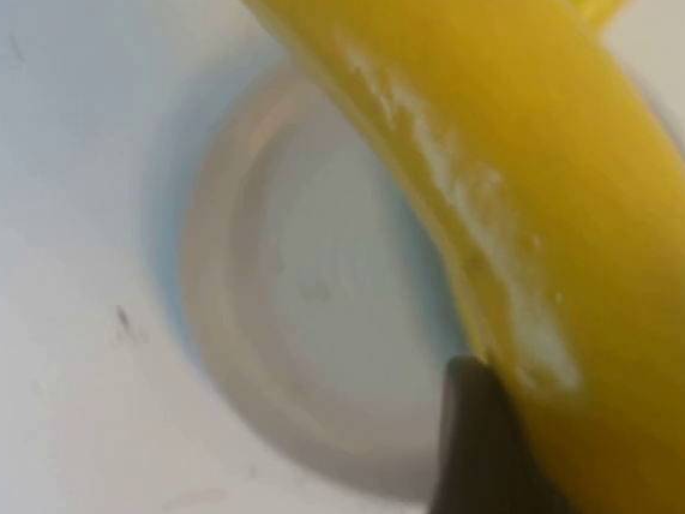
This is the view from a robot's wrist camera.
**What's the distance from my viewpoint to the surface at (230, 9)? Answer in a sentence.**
From where the picture was taken, the surface at (230, 9) is about 29.8 centimetres away.

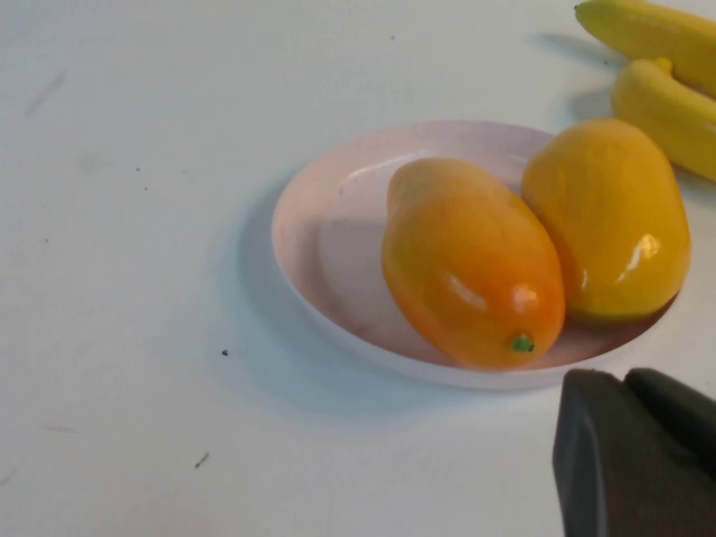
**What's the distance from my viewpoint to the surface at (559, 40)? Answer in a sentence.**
From where the picture was taken, the surface at (559, 40) is about 51.0 centimetres away.

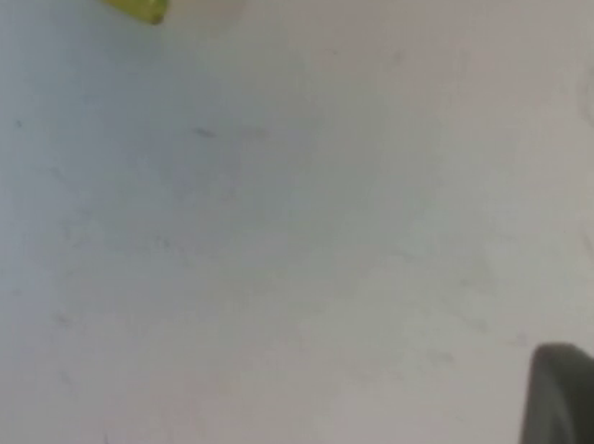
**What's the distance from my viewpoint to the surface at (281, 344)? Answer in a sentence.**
From where the picture was taken, the surface at (281, 344) is about 29.4 centimetres away.

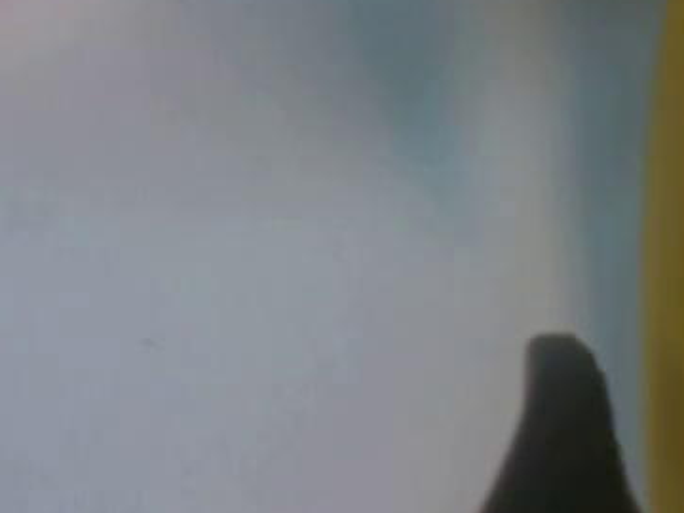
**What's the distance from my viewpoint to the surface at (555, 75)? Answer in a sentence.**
From where the picture was taken, the surface at (555, 75) is about 14.4 centimetres away.

